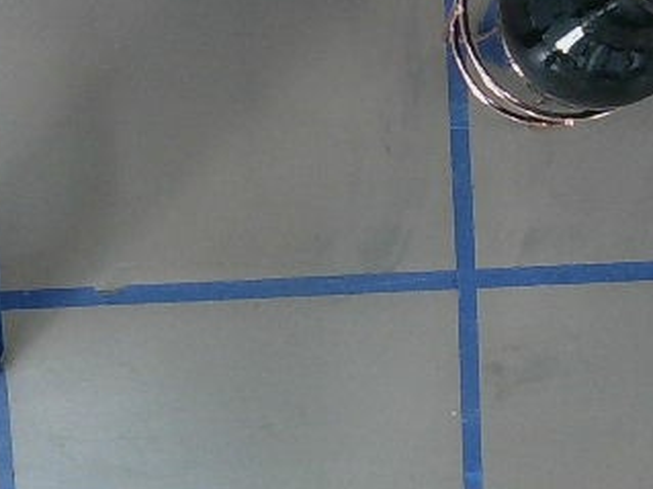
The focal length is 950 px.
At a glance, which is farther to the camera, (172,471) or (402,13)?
(172,471)

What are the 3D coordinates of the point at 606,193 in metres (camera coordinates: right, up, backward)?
(0.141, 0.026, -0.468)

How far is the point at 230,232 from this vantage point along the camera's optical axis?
48.6 cm

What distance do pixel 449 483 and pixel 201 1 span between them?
0.906ft

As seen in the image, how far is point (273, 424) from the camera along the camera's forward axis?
493 millimetres

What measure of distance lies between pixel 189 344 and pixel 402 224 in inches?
4.96

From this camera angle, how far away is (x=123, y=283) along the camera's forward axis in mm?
494

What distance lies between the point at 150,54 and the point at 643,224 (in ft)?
0.859

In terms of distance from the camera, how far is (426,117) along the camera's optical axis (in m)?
0.473

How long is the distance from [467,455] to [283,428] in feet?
0.317

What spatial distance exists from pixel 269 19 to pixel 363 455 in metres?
0.227

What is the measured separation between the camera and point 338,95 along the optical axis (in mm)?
475

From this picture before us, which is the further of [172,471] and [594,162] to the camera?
[172,471]

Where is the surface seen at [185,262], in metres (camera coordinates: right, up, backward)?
(-0.072, -0.009, -0.490)

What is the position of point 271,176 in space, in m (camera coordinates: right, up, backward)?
(-0.028, 0.034, -0.482)

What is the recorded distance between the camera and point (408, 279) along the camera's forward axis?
0.481m

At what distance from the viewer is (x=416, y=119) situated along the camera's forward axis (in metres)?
0.473

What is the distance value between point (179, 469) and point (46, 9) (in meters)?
0.243

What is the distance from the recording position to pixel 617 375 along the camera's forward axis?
47.6 centimetres

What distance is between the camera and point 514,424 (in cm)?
48.2
